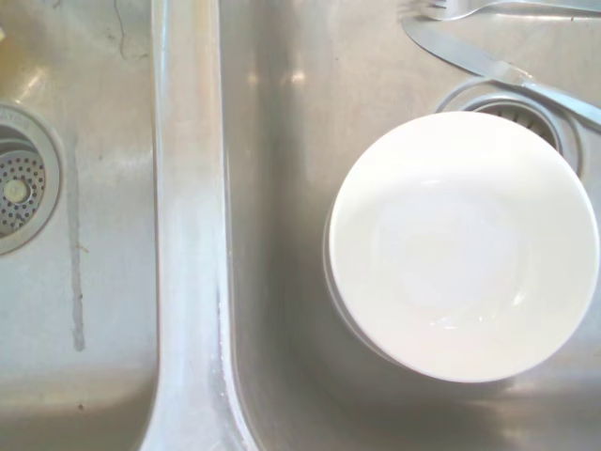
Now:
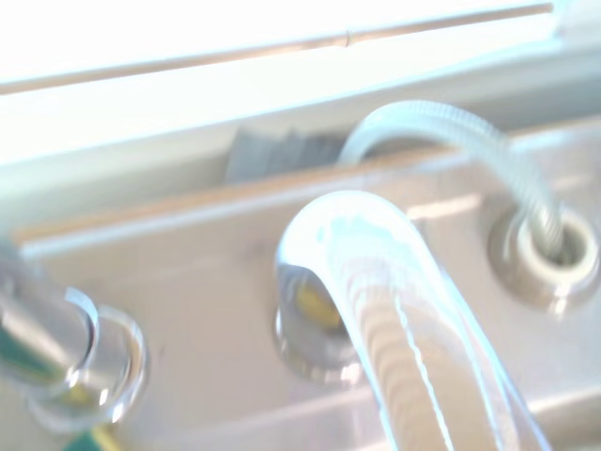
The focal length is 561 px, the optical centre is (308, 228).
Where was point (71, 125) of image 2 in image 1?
out of view
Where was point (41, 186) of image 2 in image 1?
out of view
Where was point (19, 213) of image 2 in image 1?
out of view
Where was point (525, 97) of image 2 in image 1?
out of view
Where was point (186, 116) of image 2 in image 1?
out of view
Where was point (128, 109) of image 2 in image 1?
out of view
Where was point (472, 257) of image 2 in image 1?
out of view
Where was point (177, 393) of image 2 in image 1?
out of view
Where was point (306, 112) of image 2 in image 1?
out of view
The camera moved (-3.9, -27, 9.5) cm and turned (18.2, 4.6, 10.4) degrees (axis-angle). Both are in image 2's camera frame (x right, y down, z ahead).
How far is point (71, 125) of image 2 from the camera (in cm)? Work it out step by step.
Match in image 1: out of view, so can't triangulate
Depth ≈ 43.4 cm
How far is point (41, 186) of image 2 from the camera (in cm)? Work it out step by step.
Match in image 1: out of view, so can't triangulate
Depth ≈ 44.5 cm
